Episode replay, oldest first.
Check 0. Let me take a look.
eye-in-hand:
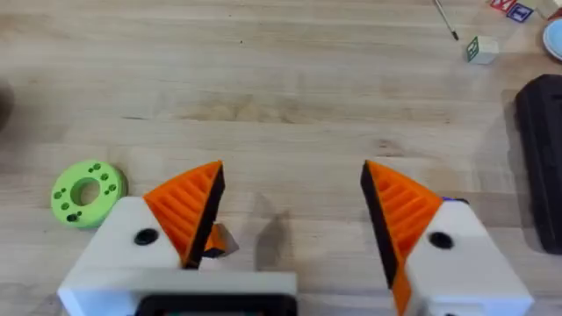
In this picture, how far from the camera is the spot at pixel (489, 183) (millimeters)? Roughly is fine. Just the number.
438
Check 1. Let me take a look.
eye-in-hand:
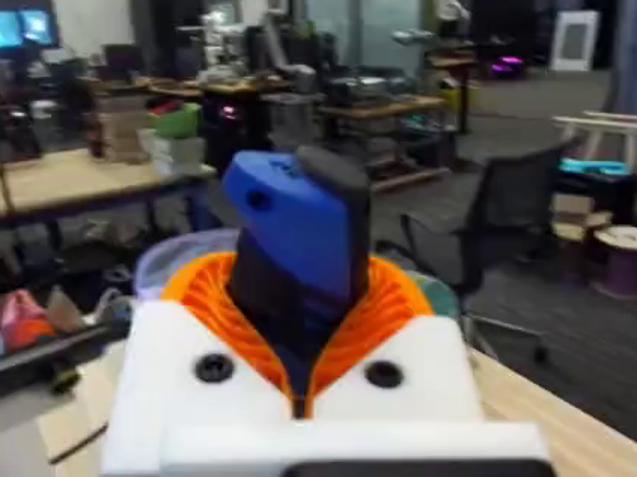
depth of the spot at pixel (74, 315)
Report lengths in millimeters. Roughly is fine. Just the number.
1063
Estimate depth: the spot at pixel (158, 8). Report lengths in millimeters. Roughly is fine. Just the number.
5391
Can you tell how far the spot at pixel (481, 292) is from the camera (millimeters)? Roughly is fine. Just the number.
2966
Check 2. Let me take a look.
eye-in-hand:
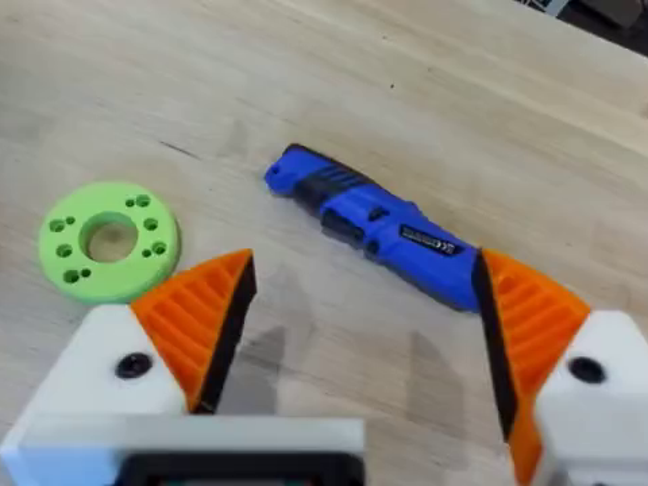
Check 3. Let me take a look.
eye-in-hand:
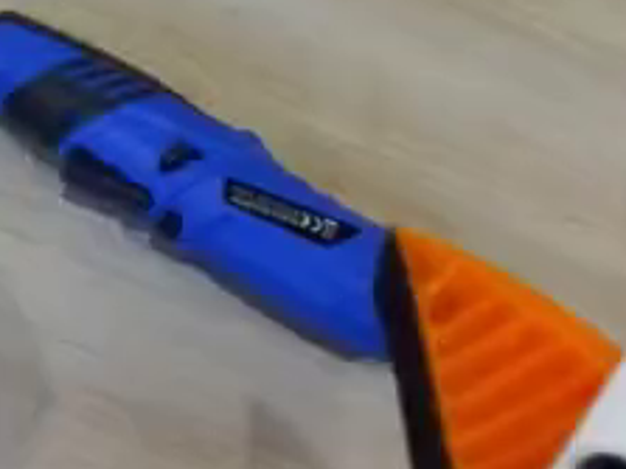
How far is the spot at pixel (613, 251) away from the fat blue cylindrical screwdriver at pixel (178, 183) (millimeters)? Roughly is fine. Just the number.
207
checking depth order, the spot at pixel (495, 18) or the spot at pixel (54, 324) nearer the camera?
spot at pixel (54, 324)
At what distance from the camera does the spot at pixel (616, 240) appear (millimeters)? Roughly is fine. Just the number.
479
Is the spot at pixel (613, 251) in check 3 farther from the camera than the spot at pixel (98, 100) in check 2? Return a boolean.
true
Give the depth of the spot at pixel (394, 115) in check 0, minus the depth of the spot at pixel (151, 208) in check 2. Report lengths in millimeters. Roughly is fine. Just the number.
110
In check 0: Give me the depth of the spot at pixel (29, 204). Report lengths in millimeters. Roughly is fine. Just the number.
429
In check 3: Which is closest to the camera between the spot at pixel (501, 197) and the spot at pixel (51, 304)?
spot at pixel (51, 304)
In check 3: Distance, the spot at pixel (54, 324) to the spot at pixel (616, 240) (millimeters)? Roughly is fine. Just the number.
249
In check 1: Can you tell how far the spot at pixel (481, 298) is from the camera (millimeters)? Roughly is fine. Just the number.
2910
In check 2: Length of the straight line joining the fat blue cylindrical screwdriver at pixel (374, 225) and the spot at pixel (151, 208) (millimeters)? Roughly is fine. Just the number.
163
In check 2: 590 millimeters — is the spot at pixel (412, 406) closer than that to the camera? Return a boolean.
true
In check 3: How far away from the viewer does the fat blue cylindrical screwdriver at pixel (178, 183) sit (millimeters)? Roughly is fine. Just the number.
366
